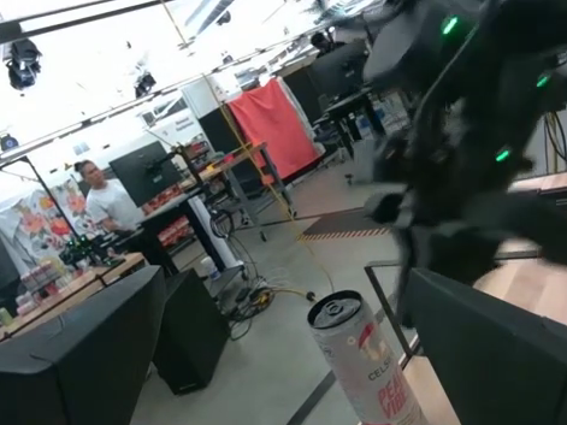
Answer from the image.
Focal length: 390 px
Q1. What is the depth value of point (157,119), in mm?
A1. Somewhere near 4930 millimetres.

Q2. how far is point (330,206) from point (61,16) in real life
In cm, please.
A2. I'd say 313.8 centimetres.

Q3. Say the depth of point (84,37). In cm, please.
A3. It's about 419.9 centimetres away.

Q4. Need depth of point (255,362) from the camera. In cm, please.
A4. Approximately 233.7 centimetres.

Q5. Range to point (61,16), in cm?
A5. 237.8 centimetres or so.

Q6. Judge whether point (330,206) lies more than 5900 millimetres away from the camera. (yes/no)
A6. No

